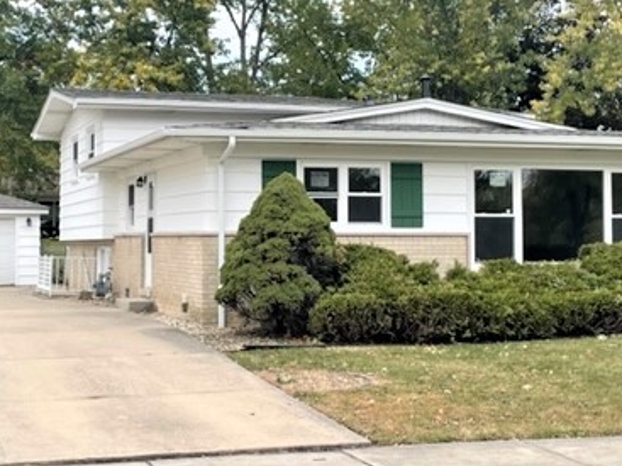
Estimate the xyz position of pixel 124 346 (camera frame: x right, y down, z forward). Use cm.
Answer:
(-227, 138, 1226)

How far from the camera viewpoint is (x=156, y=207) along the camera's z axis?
17253 mm

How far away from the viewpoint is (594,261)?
46.5 ft

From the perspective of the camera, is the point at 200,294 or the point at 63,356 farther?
the point at 200,294

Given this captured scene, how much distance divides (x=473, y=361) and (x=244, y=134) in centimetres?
466

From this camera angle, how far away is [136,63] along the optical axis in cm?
3227

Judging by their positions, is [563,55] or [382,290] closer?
[382,290]

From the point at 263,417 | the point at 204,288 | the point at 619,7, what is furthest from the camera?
the point at 619,7

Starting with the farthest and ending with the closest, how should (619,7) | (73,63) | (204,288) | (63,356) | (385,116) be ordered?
(73,63)
(619,7)
(385,116)
(204,288)
(63,356)

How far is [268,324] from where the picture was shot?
525 inches

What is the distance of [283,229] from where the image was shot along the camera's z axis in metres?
12.8

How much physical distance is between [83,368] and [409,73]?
22.1 m

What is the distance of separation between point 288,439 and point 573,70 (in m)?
22.5

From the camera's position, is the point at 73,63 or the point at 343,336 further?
the point at 73,63

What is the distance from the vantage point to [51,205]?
49351 millimetres

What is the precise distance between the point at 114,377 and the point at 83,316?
19.3ft

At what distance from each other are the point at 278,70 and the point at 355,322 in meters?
24.3

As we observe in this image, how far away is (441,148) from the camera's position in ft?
50.6

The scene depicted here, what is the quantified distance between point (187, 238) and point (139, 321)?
56.6 inches

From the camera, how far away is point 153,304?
16.8 metres

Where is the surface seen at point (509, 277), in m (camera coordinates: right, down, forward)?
(2.65, 0.59, 13.53)

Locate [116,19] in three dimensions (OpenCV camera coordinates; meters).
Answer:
(-6.54, -7.16, 33.31)

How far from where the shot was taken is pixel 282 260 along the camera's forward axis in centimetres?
1280
